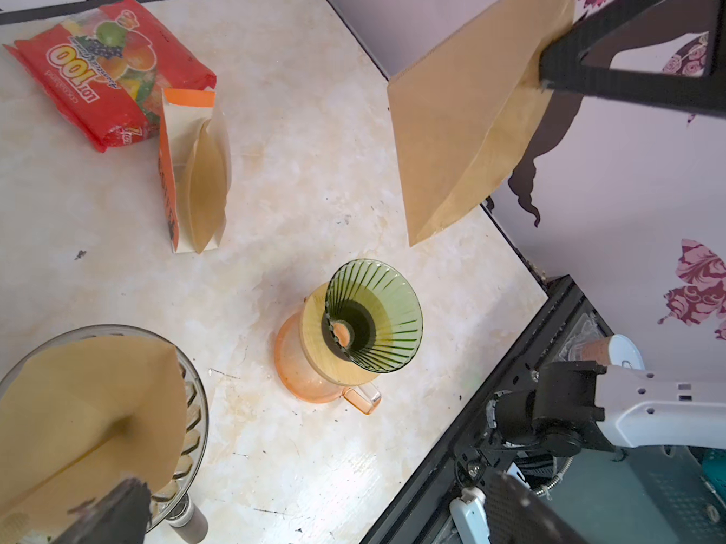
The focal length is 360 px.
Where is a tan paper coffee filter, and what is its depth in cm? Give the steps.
Pixel: (469, 99)
Endpoints: (439, 45), (522, 155)
Size in the image = √((522 − 439)² + (155 − 45)²) = 138 px
Physical size ≈ 6.7 cm
Depth = focal length × physical size / size in the image = 360 × 6.7 / 138 = 17.5 cm
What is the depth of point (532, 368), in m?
0.55
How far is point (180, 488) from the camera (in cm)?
19.9
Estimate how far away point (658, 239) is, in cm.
54.1
